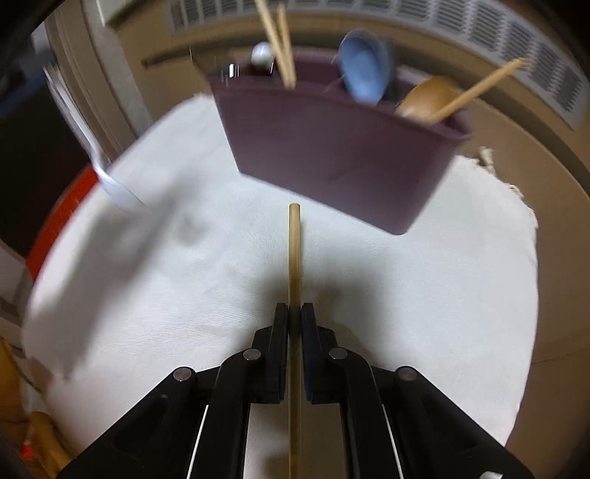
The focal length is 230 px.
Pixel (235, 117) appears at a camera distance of 16.3 centimetres.
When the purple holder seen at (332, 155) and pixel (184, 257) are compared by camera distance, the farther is pixel (184, 257).
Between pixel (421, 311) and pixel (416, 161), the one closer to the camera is pixel (416, 161).
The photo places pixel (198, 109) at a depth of 31.2 centimetres.
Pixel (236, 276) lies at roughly 17.2 centimetres from the camera.
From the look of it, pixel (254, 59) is 15.1 centimetres from the camera.
